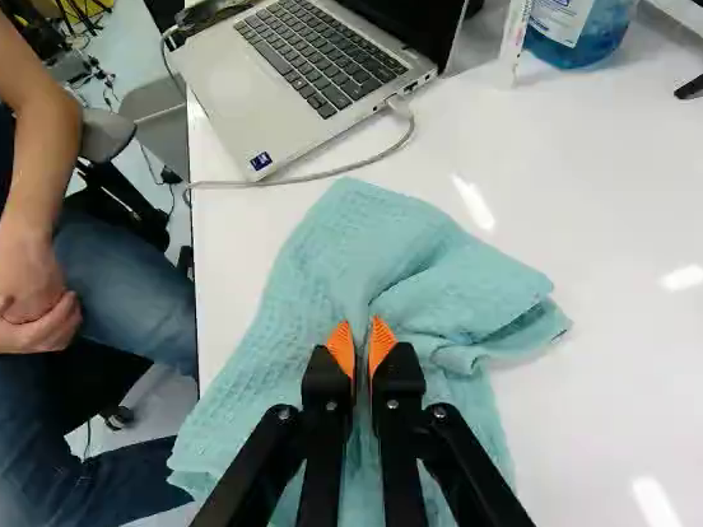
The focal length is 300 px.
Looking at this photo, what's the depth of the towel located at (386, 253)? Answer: about 20.5 centimetres
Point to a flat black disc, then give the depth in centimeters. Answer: not visible
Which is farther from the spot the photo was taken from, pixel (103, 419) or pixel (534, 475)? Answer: pixel (103, 419)
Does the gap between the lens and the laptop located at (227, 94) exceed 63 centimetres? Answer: no
